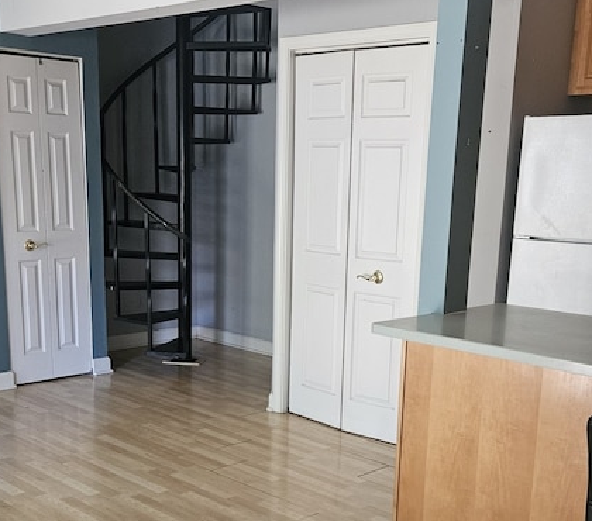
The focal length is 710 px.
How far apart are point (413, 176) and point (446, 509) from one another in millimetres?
1779

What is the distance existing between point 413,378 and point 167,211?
159 inches

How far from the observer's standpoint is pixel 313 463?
3.65 metres

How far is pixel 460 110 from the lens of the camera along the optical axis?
103 inches

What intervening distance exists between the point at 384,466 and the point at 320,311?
1005mm

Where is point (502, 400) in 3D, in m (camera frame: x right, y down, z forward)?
(0.70, 0.48, 2.35)

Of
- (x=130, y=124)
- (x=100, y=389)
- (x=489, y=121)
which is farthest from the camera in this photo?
(x=130, y=124)

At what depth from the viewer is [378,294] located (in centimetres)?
391

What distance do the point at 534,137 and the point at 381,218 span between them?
3.03 ft

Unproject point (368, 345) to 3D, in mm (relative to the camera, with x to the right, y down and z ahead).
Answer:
(412, 484, 3986)

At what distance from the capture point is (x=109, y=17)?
13.1 ft

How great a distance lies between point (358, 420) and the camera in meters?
4.07

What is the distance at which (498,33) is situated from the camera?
343 cm

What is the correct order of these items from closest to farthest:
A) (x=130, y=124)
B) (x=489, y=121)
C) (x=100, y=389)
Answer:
1. (x=489, y=121)
2. (x=100, y=389)
3. (x=130, y=124)

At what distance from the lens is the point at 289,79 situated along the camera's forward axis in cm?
417

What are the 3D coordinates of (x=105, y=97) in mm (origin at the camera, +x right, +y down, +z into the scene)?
(-1530, -1306, 5875)

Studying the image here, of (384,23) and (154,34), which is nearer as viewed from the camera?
(384,23)

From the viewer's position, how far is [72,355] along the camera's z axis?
514 centimetres

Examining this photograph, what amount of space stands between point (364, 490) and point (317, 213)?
161 cm

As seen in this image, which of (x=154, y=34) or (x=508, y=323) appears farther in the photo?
(x=154, y=34)

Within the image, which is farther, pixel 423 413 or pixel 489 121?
pixel 489 121

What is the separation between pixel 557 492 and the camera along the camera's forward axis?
224 centimetres

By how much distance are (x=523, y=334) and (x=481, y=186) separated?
55.4 inches
